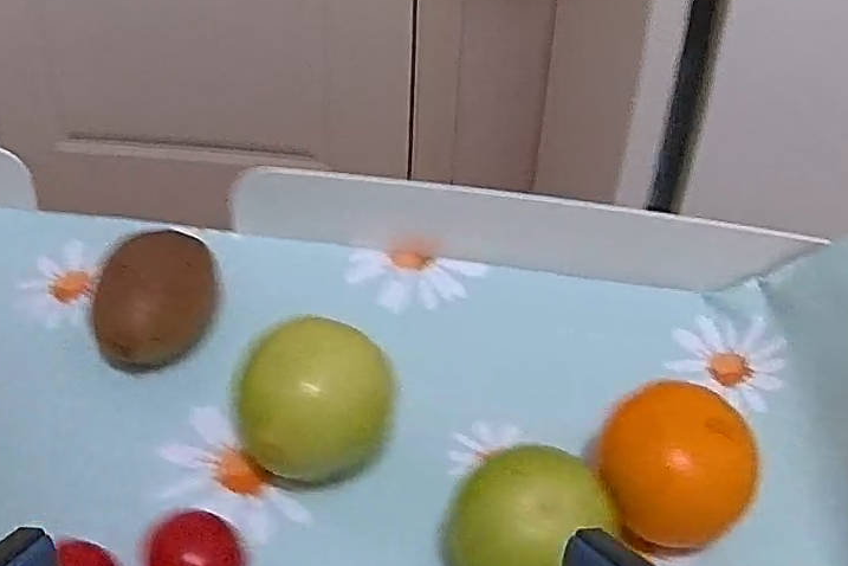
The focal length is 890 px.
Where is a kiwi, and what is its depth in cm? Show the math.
Position in the image: (157, 315)
Endpoints: (154, 230), (154, 371)
Size in the image = 371 − 230 = 141 px
Real size ≈ 5.9 cm
Distance = focal length × real size ÷ size in the image = 890 × 5.9 ÷ 141 = 37.2 cm
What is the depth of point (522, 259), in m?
0.38
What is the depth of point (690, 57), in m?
0.38
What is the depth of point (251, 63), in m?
1.32
